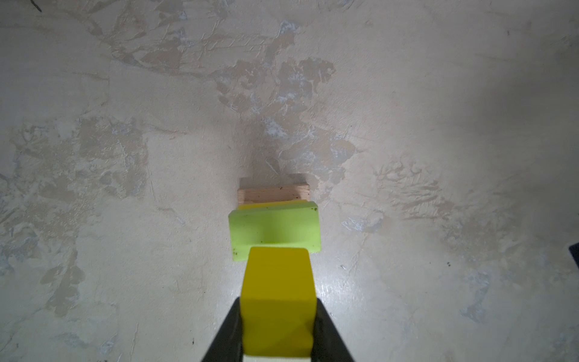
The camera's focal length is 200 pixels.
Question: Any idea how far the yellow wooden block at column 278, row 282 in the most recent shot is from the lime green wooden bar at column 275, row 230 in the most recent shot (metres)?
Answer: 0.051

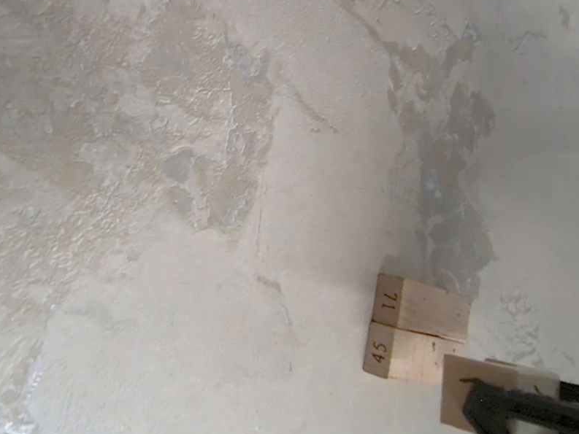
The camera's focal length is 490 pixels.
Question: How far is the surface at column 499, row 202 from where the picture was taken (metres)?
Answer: 0.401

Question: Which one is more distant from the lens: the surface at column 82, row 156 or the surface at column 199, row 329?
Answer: surface at column 199, row 329

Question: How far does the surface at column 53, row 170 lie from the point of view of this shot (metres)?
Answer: 0.150

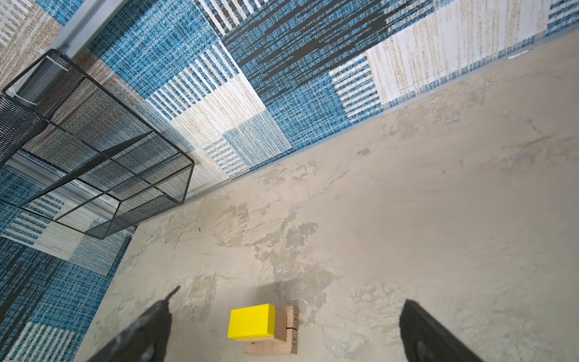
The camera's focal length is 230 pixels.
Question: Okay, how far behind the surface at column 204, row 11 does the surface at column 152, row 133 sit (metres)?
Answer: 0.154

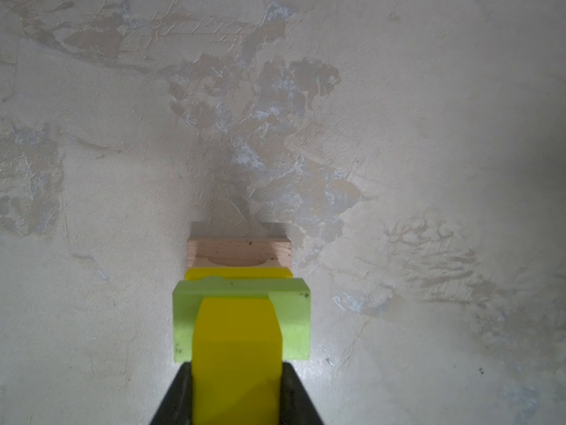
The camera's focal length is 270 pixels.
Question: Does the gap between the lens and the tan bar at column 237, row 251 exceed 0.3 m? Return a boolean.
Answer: false

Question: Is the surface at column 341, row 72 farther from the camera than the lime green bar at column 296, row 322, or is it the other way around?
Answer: surface at column 341, row 72

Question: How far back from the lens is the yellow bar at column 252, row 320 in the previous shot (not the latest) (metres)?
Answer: 0.285

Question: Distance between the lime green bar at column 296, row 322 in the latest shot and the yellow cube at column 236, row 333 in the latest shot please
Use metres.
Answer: 0.040

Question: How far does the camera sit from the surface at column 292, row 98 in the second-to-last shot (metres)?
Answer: 0.484

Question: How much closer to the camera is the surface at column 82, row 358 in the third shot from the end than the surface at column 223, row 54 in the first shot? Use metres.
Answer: 0.052

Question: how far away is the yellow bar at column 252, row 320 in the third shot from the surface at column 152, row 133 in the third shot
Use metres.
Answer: 0.450

